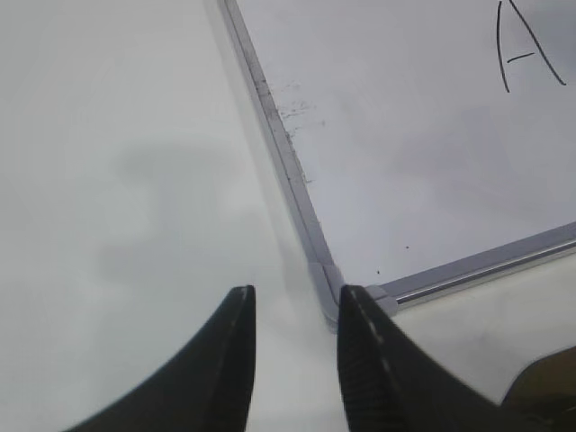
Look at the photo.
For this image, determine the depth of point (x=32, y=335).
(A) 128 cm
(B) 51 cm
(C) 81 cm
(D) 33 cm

D

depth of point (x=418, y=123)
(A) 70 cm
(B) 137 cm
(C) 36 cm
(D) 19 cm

C

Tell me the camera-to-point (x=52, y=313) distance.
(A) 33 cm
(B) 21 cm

A

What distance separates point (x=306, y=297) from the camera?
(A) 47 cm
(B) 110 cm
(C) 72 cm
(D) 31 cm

D

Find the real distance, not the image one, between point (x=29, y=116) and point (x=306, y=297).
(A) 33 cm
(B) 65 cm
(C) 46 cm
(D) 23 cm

A

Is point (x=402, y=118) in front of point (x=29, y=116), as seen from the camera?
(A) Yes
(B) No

A

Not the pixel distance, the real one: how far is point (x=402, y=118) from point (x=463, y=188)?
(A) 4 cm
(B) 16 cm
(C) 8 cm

C

